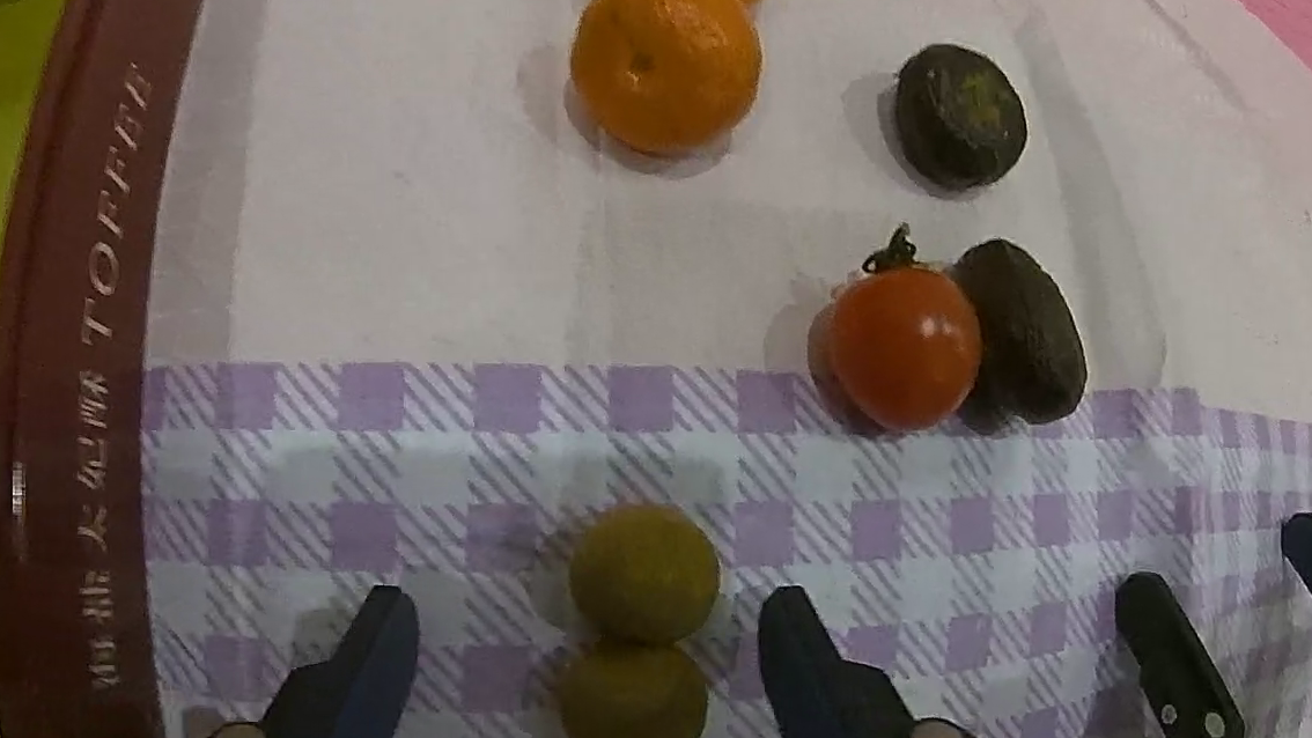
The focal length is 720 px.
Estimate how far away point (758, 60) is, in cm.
12.2
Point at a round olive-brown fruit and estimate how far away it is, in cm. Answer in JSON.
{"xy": [631, 703], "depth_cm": 10.7}
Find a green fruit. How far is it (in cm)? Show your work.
Location: (643, 568)
Opposite edges: (569, 574), (720, 574)
Apparent size = 720 - 569 = 151 px
Physical size ≈ 2.4 cm
Depth = focal length × physical size / apparent size = 720 × 2.4 / 151 = 11.4 cm
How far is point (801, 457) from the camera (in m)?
0.14
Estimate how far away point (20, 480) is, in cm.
7.9
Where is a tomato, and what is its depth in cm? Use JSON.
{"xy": [900, 327], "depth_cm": 11.7}
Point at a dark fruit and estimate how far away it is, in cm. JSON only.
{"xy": [958, 119], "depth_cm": 13.5}
